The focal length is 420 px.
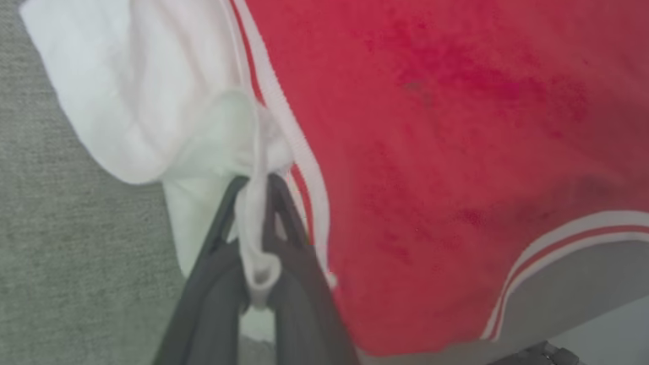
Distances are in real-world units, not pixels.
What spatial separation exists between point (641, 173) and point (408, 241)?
0.452 ft

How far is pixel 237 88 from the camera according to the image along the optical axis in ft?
0.398

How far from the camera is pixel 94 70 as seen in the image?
0.105m

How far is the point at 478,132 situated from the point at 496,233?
4.2 cm

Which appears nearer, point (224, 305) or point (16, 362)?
point (224, 305)

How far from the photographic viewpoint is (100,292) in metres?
0.116

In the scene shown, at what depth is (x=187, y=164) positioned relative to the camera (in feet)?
0.382

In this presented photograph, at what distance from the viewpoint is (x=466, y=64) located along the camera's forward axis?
169 mm

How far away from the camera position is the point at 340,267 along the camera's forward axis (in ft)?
0.480

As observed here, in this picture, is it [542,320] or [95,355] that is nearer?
[95,355]

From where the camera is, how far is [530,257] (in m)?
0.193

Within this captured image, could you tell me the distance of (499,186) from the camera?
6.73 inches

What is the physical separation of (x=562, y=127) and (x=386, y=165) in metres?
0.091

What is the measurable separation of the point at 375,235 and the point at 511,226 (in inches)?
2.58

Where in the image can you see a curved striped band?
[580,238]

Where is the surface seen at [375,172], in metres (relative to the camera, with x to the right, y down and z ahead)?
(0.018, -0.004, 0.148)

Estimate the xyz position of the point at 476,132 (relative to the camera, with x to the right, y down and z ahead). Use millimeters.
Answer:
(60, -20, 172)
